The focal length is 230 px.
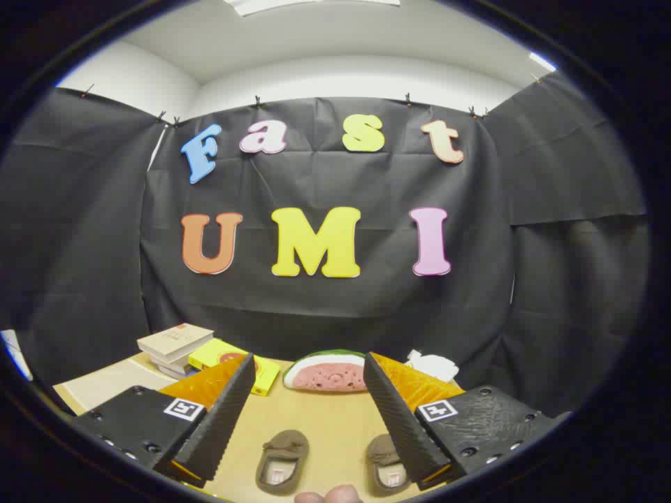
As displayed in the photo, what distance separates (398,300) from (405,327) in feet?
0.468

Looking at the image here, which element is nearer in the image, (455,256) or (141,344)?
(141,344)

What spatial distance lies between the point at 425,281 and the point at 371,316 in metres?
0.271

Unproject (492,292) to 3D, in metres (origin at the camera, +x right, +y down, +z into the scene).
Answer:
(0.719, 0.207, 0.823)

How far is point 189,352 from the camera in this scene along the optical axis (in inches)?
22.17

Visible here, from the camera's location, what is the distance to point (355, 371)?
1.782 feet

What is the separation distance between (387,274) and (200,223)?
88.9cm

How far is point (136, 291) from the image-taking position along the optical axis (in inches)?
31.91

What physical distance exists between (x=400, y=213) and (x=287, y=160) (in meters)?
0.558

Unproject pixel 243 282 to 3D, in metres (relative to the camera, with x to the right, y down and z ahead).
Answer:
(-0.392, 0.153, 0.902)

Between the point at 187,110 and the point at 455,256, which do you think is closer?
the point at 455,256

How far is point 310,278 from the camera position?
88.9 centimetres

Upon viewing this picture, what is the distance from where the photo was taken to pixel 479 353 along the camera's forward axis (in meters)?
0.802

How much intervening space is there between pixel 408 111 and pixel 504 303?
3.876 feet

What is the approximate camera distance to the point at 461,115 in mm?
863

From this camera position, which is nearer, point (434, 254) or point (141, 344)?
point (141, 344)

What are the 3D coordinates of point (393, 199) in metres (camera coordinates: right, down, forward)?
(0.240, -0.245, 0.887)

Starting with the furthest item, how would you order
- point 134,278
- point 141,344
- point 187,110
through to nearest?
point 187,110 → point 134,278 → point 141,344

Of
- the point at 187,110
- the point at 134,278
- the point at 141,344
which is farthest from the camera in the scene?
the point at 187,110

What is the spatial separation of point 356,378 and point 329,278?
46.0 centimetres

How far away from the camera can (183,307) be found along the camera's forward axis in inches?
34.66

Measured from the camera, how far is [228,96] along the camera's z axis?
3.216ft

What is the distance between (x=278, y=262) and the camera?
2.959 ft
